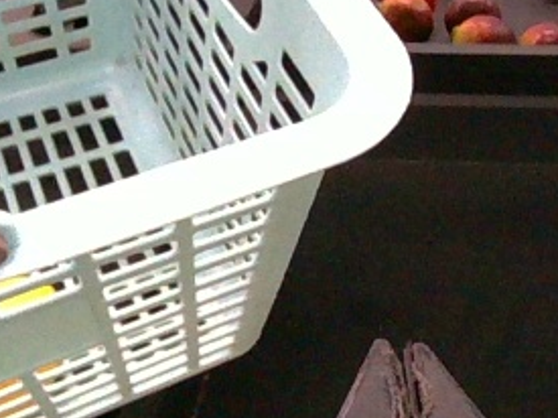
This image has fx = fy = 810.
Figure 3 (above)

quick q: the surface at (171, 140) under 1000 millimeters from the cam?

yes

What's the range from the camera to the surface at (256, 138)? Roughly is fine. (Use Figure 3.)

about 212 millimeters

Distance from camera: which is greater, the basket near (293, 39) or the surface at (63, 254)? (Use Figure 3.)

the basket near (293, 39)

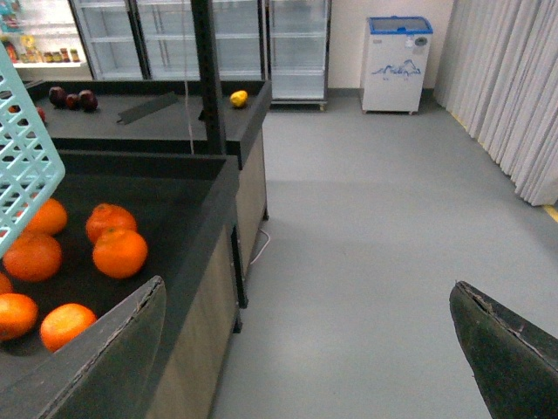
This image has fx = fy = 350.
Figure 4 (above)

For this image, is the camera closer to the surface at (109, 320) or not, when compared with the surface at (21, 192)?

yes

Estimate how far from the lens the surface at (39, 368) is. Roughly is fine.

about 64 millimeters

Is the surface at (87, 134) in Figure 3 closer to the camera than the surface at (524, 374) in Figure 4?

no

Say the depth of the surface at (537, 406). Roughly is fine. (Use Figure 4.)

about 71 millimeters

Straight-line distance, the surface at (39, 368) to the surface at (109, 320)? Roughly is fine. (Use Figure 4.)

about 16 millimeters

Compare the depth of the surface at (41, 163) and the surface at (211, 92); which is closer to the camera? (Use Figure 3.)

the surface at (211, 92)

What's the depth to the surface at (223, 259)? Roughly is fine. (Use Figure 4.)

about 972 millimeters

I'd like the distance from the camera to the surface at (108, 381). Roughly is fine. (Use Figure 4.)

about 72 millimeters

